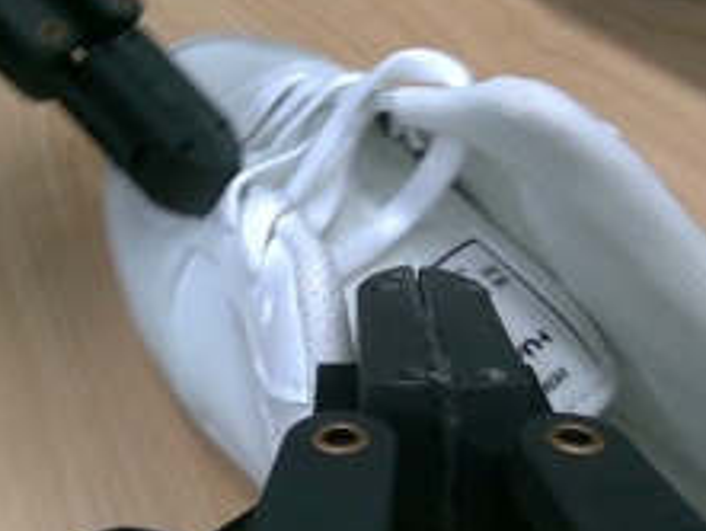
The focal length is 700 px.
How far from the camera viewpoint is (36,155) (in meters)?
0.33

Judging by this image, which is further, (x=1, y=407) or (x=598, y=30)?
(x=598, y=30)

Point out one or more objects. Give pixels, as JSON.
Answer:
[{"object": "tongue label", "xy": [512, 324]}]

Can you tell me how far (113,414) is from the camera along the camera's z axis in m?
0.23

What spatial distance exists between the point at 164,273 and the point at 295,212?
4.5 centimetres

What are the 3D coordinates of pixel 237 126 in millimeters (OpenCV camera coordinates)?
(-28, -33, 168)

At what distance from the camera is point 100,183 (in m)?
0.30

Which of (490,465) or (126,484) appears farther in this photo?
(126,484)

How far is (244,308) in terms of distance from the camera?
146mm

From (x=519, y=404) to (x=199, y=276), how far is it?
4.01 inches

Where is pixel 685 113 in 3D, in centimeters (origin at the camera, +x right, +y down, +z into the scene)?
(11.2, -5.1, 23.4)

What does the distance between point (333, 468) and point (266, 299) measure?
0.07 metres

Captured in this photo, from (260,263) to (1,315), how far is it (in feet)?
0.58

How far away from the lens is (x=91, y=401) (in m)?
0.23

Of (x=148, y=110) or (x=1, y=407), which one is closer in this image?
(x=148, y=110)

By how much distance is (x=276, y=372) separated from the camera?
5.13 inches

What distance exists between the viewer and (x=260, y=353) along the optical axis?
0.14 meters

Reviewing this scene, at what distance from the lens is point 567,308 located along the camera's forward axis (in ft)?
0.48
